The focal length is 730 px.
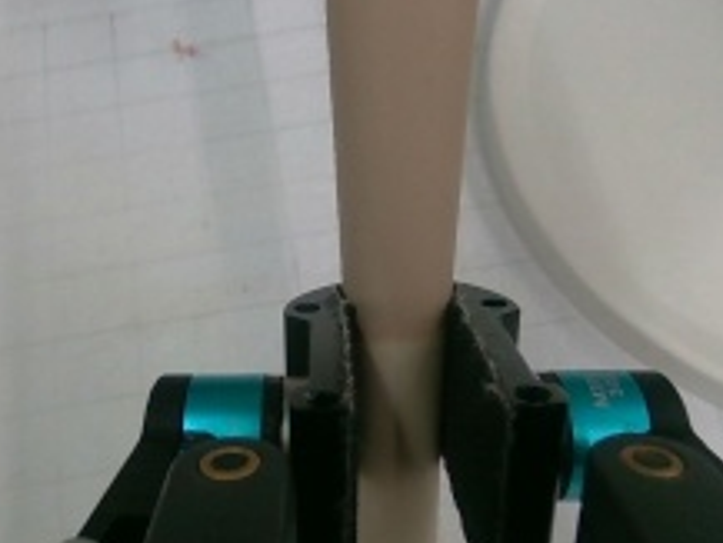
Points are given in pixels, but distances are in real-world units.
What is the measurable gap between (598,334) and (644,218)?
1.37 inches

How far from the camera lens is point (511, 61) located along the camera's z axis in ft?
0.754

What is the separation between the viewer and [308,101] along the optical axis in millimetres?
236

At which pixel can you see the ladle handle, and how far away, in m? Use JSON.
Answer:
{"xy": [398, 171], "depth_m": 0.081}

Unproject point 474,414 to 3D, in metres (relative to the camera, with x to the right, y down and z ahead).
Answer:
(0.013, 0.016, 0.083)

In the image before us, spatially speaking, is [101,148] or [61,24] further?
[61,24]

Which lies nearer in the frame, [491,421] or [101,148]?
[491,421]

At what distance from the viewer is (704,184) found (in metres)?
0.210

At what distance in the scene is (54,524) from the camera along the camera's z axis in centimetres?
17.6

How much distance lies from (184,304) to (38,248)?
5.0cm

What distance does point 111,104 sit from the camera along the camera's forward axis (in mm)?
235

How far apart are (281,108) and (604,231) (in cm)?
10.6

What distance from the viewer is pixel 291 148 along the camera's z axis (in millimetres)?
228

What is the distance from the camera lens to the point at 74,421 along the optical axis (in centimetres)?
18.8

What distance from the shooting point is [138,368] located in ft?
0.639

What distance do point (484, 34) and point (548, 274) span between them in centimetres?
9.0

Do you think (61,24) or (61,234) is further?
(61,24)

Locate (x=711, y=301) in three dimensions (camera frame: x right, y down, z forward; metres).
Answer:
(0.091, 0.008, 0.194)
